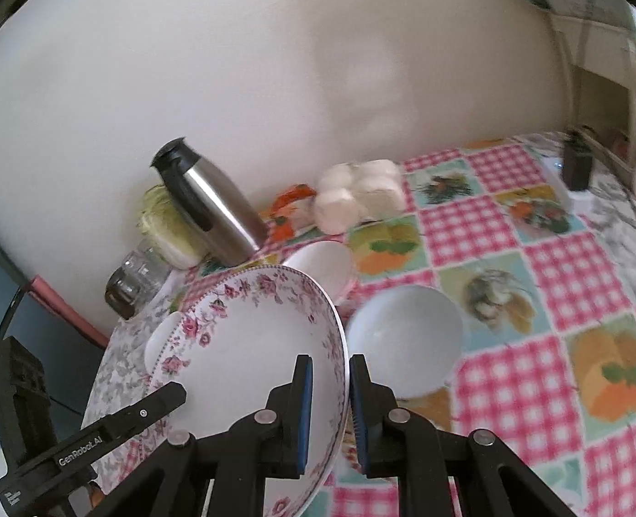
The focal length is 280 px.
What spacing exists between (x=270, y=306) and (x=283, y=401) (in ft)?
0.339

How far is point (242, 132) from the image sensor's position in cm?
55.5

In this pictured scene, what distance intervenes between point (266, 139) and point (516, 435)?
25.20 inches

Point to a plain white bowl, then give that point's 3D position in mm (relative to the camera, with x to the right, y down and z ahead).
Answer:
(407, 337), at (87, 76, 255)

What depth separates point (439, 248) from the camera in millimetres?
341

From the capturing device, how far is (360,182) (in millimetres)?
408

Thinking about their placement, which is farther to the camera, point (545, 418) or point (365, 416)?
point (545, 418)

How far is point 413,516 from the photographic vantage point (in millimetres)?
35

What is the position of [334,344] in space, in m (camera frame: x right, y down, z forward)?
(0.008, 0.041, 0.130)

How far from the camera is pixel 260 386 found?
0.162 m

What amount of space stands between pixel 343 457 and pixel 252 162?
58.9 centimetres

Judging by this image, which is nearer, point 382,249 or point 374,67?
point 382,249

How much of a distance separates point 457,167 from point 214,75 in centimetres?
50.9

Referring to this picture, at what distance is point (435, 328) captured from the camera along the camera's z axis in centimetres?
24.0

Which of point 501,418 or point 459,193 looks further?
point 459,193

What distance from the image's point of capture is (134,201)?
2.261 ft

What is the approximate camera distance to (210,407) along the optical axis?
169mm

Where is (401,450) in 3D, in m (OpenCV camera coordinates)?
(0.023, 0.051, 0.060)
